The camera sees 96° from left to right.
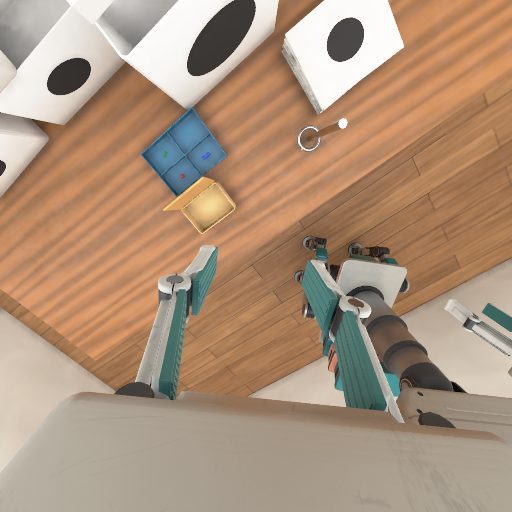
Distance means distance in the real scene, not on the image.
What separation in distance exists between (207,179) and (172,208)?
0.420ft

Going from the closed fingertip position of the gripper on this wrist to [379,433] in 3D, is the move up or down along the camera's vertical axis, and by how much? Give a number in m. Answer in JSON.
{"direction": "down", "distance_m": 0.021}

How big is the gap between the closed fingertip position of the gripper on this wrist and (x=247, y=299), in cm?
160.2

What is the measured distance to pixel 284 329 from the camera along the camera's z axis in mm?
1849

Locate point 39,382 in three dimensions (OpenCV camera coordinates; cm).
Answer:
(-160.0, 93.5, 169.4)

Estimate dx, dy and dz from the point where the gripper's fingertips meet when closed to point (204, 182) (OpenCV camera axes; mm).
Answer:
(-141, -210, 437)

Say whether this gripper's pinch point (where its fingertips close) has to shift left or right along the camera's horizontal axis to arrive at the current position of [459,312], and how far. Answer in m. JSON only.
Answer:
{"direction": "right", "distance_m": 0.373}

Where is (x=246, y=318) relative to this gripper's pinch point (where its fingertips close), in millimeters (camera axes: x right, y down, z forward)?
(-79, 477, 1635)

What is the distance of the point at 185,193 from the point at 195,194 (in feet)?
0.243

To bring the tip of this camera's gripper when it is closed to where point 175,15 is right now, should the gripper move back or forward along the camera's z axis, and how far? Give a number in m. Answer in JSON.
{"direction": "forward", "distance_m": 0.149}

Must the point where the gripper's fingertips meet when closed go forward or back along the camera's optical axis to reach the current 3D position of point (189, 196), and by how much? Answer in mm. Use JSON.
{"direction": "forward", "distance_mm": 465}

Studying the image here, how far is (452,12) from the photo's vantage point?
1.871 ft

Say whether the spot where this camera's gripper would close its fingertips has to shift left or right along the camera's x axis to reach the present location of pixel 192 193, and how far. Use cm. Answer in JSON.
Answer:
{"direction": "left", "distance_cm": 17.8}

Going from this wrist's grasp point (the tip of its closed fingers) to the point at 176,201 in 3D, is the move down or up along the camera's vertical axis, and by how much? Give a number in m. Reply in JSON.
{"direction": "up", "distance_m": 0.157}

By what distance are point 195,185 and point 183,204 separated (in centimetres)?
11.2

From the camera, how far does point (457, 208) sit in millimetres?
1493

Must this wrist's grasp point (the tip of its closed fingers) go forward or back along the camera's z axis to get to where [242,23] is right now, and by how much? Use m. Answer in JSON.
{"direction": "forward", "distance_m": 0.275}

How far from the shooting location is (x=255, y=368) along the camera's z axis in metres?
2.004

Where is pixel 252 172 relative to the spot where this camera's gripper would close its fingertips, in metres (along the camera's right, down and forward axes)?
(-0.015, -0.273, 0.536)

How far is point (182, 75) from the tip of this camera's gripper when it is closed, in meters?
0.504
